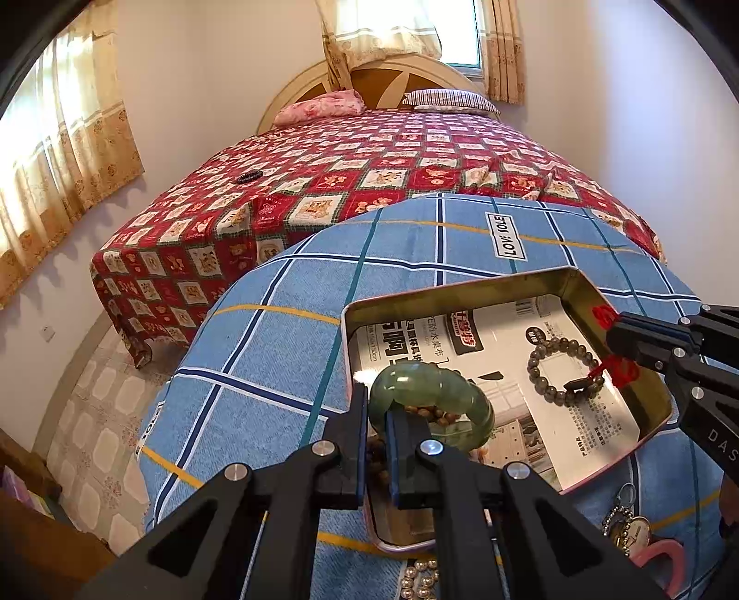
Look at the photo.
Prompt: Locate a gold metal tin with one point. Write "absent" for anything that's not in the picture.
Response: column 462, row 289

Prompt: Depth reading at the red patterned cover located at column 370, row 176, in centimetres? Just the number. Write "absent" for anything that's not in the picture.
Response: 48.3

